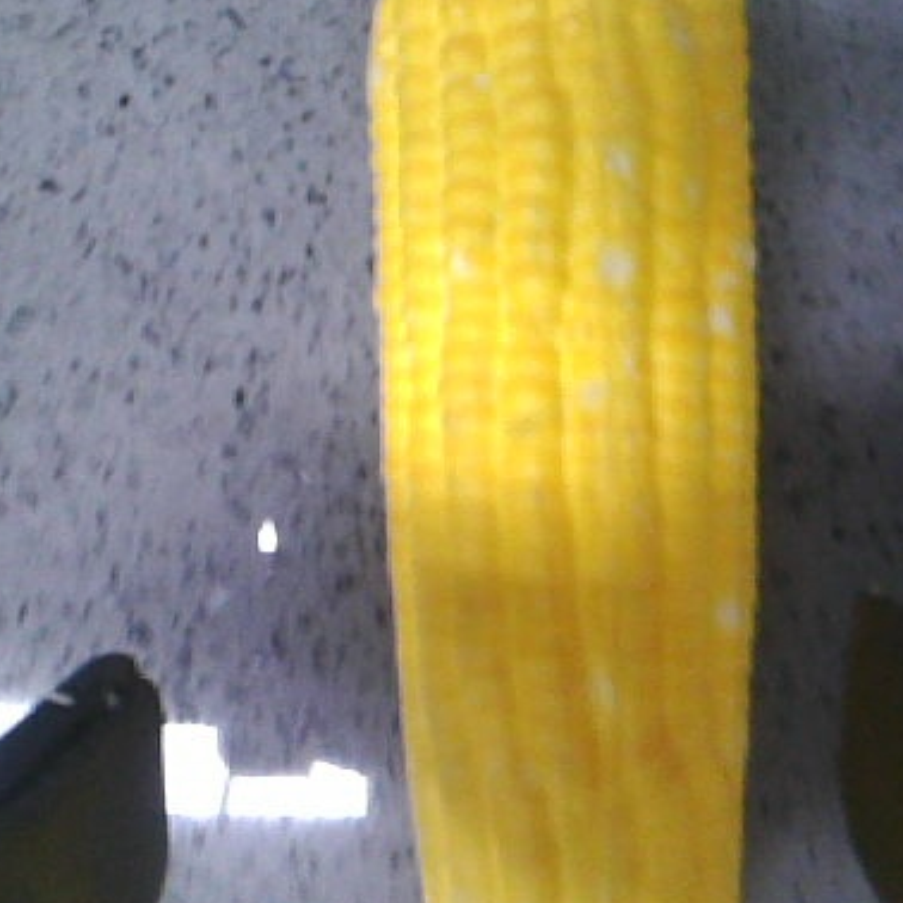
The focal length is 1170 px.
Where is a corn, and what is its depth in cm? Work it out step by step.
Location: (557, 60)
Edge pixels: (384, 444), (752, 432)
Apparent size = √((752 − 384)² + (444 − 432)²) = 368 px
Real size ≈ 4.7 cm
Distance from the camera = focal length × real size / apparent size = 1170 × 4.7 / 368 = 14.9 cm
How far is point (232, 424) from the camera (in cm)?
18.3
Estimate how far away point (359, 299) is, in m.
0.185
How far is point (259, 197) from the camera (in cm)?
18.5
